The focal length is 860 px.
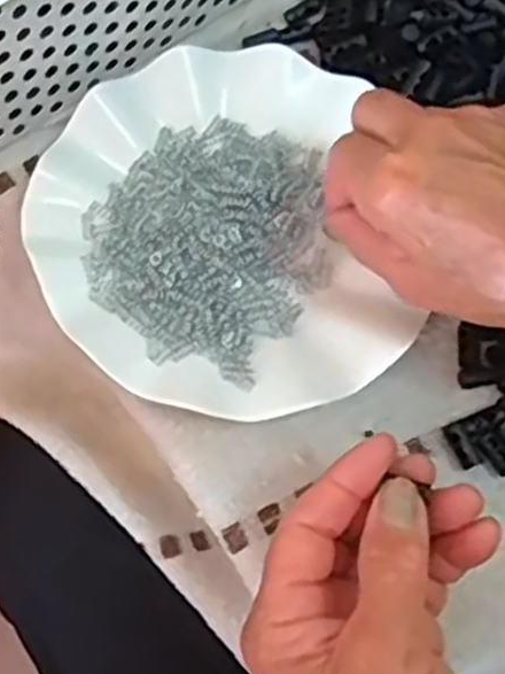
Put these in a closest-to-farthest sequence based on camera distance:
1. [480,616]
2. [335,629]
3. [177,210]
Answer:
1. [335,629]
2. [480,616]
3. [177,210]

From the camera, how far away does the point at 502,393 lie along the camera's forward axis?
0.396 meters

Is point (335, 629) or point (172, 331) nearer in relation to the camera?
point (335, 629)

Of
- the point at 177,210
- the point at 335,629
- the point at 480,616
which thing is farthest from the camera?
the point at 177,210

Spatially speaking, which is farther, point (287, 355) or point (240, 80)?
point (240, 80)

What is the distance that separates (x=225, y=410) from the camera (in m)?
0.363

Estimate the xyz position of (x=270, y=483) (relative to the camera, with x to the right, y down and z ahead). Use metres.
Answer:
(0.006, 0.062, 0.376)

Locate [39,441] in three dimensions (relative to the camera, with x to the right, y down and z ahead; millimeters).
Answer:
(-114, 56, 454)

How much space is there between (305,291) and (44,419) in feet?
0.531

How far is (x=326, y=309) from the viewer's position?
0.399 m

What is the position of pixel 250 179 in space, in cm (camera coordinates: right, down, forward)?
(-0.2, -7.5, 41.1)

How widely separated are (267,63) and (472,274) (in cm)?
16.6

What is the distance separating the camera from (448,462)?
1.275ft

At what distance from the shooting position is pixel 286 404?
370mm

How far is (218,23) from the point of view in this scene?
17.52 inches

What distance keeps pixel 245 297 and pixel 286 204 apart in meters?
0.052

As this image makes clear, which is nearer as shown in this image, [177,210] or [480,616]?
[480,616]

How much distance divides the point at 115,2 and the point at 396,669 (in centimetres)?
28.9

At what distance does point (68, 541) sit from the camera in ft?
1.509

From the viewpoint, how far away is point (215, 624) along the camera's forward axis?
0.422 m

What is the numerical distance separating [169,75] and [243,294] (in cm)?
12.0

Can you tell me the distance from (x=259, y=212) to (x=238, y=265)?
2.8 centimetres

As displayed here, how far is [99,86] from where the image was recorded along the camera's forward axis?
0.411 meters
